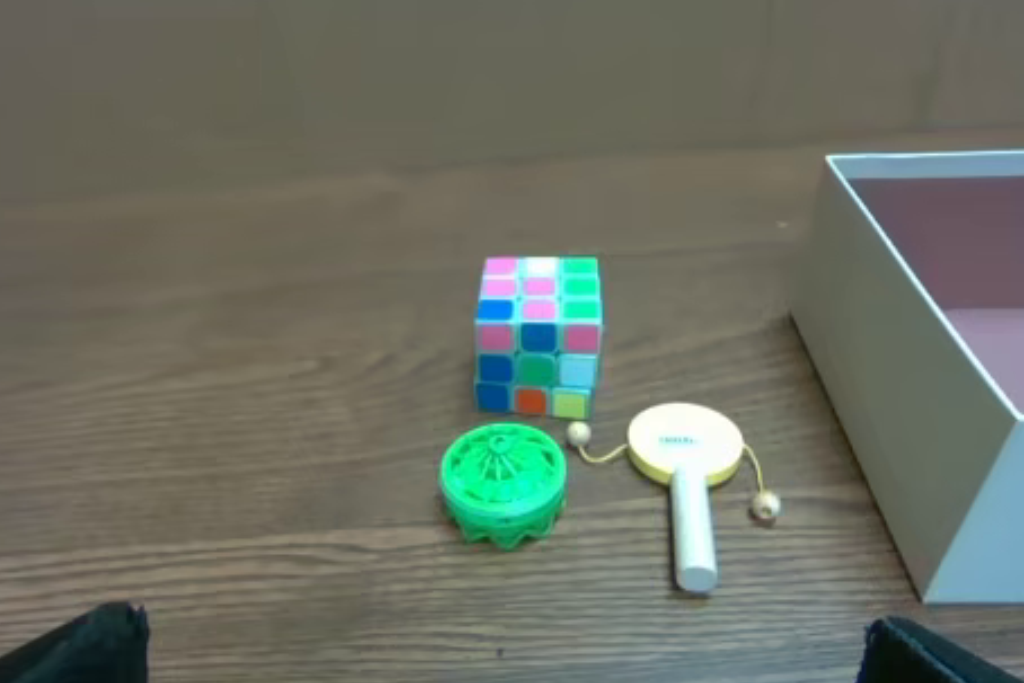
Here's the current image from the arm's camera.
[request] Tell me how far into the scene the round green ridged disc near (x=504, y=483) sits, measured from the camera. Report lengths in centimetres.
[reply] About 29.6 centimetres from the camera.
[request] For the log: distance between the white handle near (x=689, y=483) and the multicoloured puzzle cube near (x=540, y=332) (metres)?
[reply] The distance is about 0.091 metres.
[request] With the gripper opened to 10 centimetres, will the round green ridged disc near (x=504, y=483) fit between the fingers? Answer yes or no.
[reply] Yes.
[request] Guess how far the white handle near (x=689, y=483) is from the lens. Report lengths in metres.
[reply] Depth: 0.304 metres.
